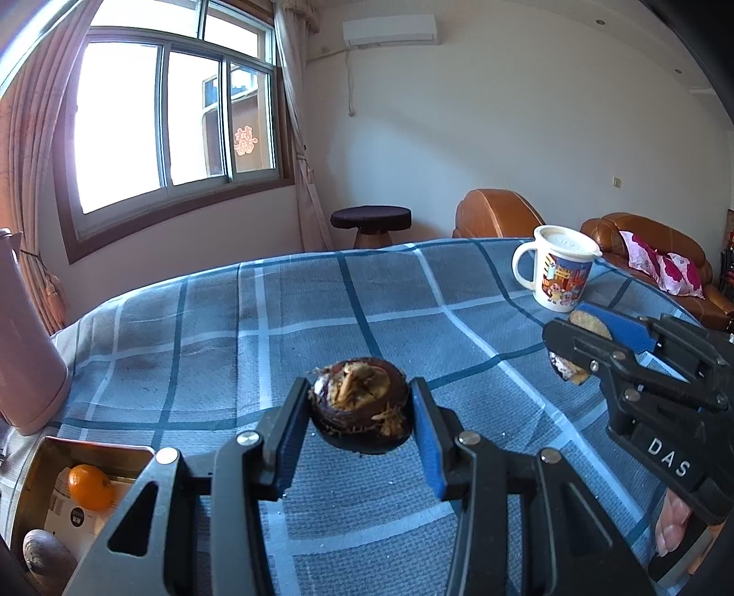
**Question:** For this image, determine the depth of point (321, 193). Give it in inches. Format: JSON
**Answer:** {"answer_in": 94.0}

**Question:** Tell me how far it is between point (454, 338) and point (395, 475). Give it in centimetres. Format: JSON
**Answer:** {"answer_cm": 16.4}

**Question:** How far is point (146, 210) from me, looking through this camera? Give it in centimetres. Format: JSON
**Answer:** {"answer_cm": 91.7}

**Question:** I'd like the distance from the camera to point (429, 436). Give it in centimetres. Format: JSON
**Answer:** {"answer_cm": 8.2}

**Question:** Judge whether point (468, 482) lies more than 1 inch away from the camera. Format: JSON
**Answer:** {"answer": true}

